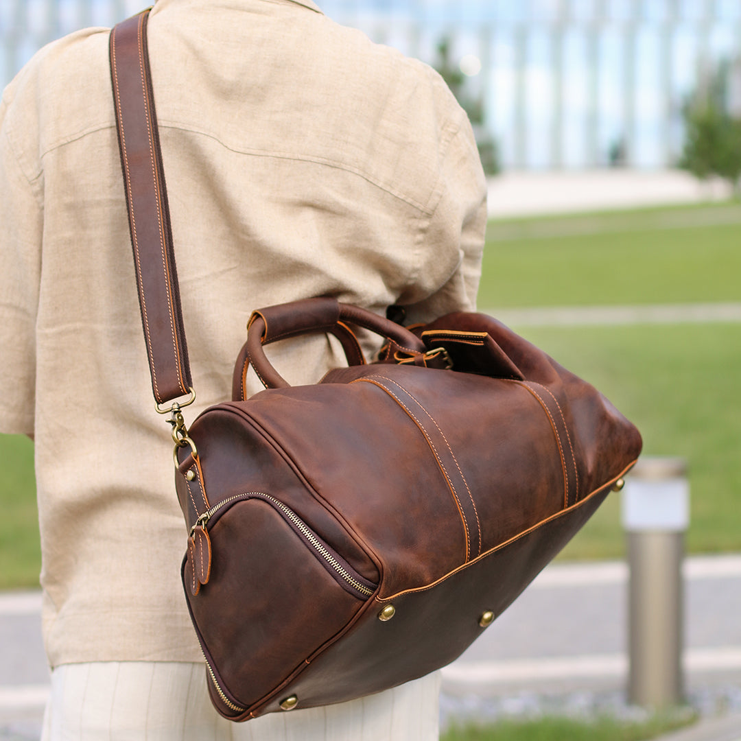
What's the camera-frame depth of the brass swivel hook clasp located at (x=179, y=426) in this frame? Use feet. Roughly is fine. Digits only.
5

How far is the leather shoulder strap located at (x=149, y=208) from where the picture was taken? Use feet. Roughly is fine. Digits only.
5

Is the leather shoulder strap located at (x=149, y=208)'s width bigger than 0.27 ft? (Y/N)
N

